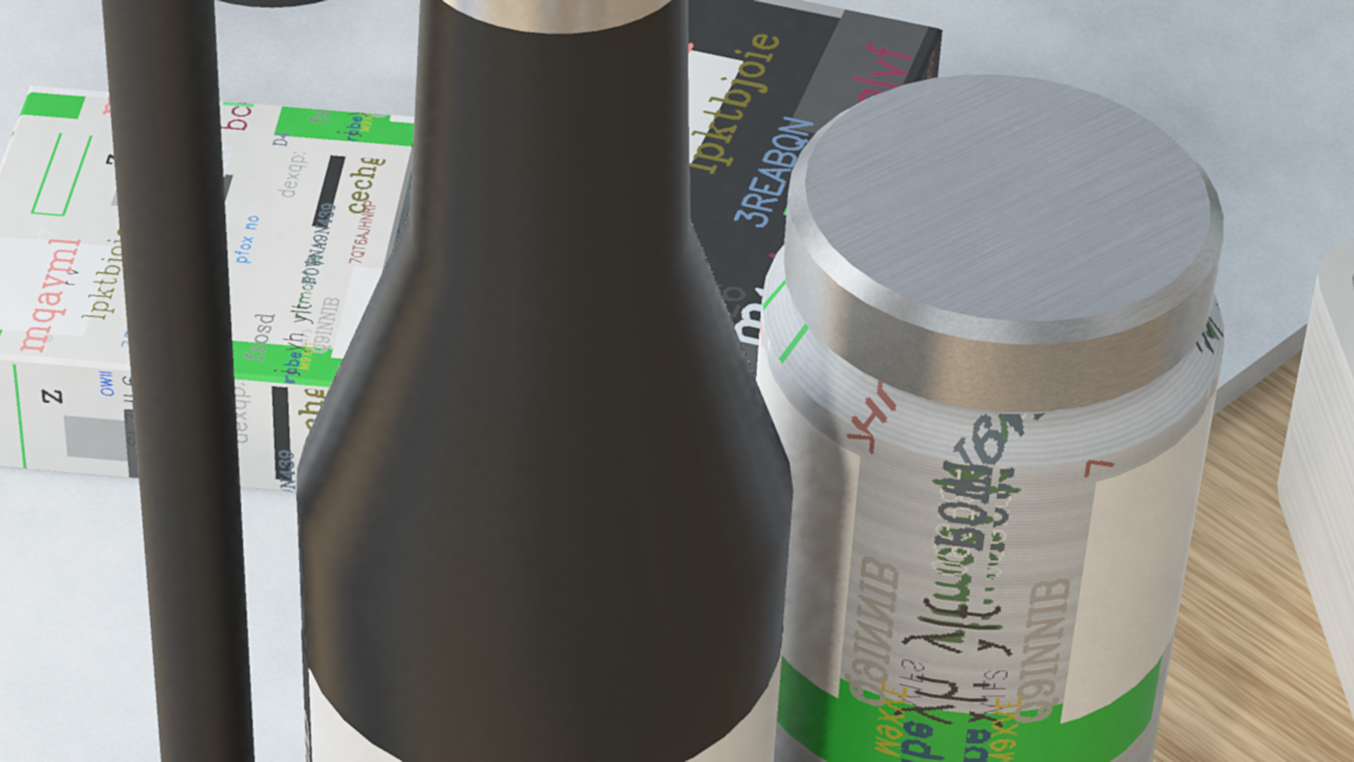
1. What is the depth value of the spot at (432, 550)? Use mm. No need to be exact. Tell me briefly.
It's 420 millimeters away.
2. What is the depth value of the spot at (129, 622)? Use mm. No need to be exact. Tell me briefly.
It's 610 millimeters away.
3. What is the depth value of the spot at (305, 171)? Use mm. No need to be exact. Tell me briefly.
It's 663 millimeters away.
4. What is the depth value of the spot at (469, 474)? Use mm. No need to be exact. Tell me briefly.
It's 415 millimeters away.
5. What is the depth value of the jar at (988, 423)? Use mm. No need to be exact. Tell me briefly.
It's 461 millimeters away.
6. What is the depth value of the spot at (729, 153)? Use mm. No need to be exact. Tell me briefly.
It's 645 millimeters away.
